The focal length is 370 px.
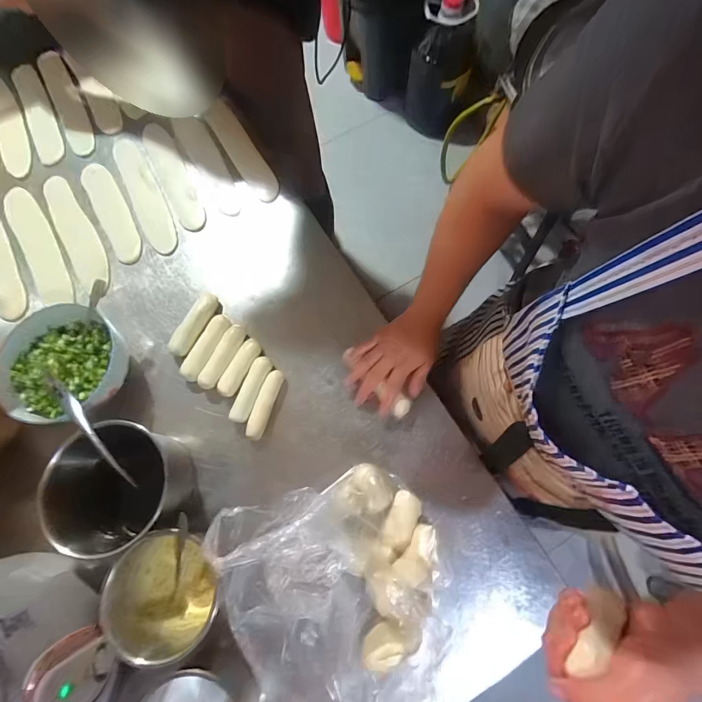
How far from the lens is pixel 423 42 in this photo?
145.4 centimetres

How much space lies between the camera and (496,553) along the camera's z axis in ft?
1.621

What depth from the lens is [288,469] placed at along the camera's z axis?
600 millimetres

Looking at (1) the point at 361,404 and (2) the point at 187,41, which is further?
(2) the point at 187,41

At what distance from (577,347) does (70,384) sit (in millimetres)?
612

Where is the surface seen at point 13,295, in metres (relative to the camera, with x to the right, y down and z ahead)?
(-0.592, -0.098, 0.650)

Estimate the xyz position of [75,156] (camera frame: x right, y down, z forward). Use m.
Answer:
(-0.549, -0.387, 0.737)

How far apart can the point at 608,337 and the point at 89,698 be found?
0.564m

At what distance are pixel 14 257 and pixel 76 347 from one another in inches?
11.75

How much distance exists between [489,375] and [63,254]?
2.499ft

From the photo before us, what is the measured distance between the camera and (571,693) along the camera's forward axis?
27.8 centimetres

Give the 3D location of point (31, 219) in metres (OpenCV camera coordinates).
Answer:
(-0.614, -0.252, 0.712)

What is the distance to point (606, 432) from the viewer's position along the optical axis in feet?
0.743

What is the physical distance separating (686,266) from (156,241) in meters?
0.711

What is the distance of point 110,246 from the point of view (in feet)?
2.143

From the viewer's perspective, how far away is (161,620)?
18.60 inches

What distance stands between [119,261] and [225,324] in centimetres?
24.2

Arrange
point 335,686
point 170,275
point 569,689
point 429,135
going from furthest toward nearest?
1. point 429,135
2. point 170,275
3. point 335,686
4. point 569,689

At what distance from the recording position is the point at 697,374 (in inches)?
6.79

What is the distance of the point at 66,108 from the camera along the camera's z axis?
0.778 m

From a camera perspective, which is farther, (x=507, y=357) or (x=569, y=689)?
(x=507, y=357)

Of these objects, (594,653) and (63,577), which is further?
(63,577)

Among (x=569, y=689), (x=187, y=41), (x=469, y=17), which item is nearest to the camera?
(x=569, y=689)
